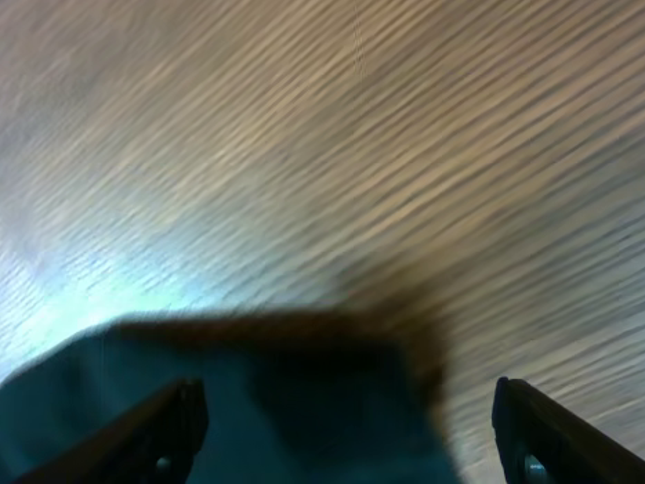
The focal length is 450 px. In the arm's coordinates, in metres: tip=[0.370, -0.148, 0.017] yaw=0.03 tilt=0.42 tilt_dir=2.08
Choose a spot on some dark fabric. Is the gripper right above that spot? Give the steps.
Dark fabric: pixel (318, 421)
Where the gripper would land: (370, 356)
Gap right in the picture: about -0.015 m
Gap up in the picture: about -0.020 m
Picture right, in the arm's axes = (cos(yaw), sin(yaw)) = (cos(0.03), sin(0.03)) = (1.000, 0.030)
Picture up, in the arm's axes = (-sin(yaw), cos(yaw)) = (-0.030, 1.000)
Move = gap right * picture right + gap up * picture up = -0.015 * (1.000, 0.030) + (-0.020) * (-0.030, 1.000) = (-0.014, -0.020) m
Goal = tip + move = (0.370, -0.148) + (-0.014, -0.020) = (0.356, -0.168) m
Length of the move = sqrt((-0.014)^2 + (-0.020)^2) = 0.024 m
Lined up (within 0.02 m)? 0.024 >= 0.02, so no
